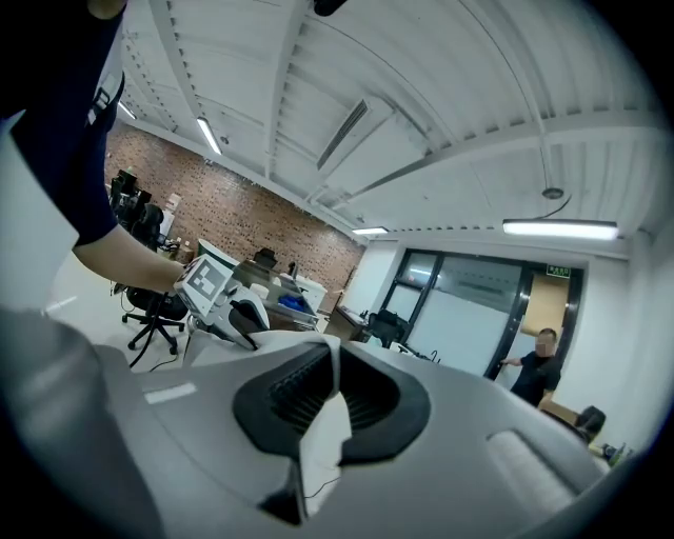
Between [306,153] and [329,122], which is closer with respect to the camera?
[329,122]

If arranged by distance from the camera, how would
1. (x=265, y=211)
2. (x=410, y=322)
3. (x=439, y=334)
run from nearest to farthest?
(x=439, y=334) < (x=410, y=322) < (x=265, y=211)

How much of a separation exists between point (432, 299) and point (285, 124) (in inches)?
153.93

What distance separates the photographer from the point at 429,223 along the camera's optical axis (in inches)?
110.89

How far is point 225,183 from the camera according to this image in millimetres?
3173

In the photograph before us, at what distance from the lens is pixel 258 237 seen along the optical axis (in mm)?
3688

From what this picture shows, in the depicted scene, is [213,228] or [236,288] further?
[213,228]

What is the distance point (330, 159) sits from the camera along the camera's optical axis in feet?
5.968

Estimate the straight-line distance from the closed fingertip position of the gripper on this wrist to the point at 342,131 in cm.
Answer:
186.9

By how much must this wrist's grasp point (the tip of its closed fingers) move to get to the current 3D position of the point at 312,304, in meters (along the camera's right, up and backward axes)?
(-0.659, -0.995, -3.859)

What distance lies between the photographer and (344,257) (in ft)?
15.507

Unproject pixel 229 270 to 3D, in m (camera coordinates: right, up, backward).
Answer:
(-0.199, -0.011, -0.256)

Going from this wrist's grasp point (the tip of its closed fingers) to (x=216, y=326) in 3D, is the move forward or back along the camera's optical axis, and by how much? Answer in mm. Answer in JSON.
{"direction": "forward", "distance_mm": 126}

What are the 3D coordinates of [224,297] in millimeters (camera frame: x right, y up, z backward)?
(-208, -62, -252)

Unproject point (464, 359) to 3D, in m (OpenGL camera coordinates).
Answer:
(1.940, -1.467, -1.828)

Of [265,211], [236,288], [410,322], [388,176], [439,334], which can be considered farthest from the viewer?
[265,211]

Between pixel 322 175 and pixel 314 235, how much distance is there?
2053mm

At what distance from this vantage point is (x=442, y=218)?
2424 mm

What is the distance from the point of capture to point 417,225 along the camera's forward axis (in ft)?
10.210

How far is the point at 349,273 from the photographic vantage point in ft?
15.778

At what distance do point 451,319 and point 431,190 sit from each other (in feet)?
7.047

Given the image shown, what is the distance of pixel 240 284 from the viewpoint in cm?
29.1

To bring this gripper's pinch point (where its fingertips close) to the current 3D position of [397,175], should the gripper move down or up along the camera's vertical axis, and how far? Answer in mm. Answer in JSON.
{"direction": "up", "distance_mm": 1176}

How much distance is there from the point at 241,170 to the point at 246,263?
359.6 centimetres

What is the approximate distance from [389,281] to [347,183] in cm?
252.5

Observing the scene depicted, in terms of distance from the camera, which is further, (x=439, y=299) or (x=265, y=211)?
(x=265, y=211)

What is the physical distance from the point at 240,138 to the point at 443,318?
514.5cm
